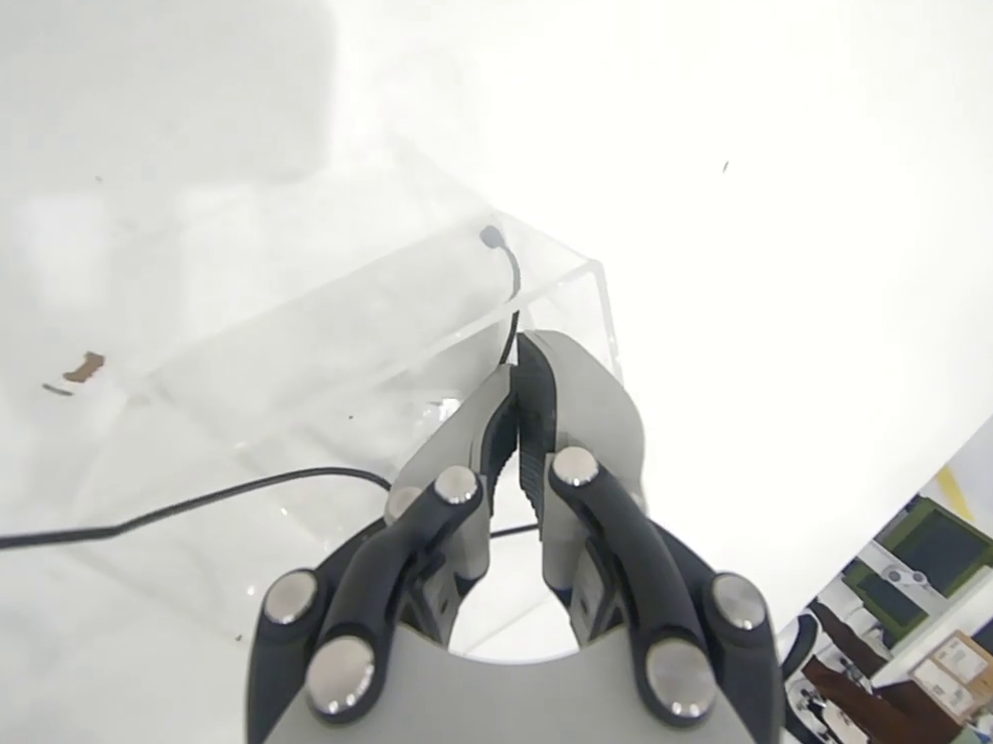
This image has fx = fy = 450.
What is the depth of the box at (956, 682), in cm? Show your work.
Physical size ≈ 22.3 cm
Edges: (937, 702), (987, 652)
Size in pixels = sqrt((987 - 937)^2 + (702 - 652)^2) = 71 px
Depth = focal length * physical size / size in pixels = 450 * 22.3 / 71 = 141.3 cm
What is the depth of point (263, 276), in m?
0.097
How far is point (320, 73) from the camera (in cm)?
8.6
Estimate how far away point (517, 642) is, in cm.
22.1
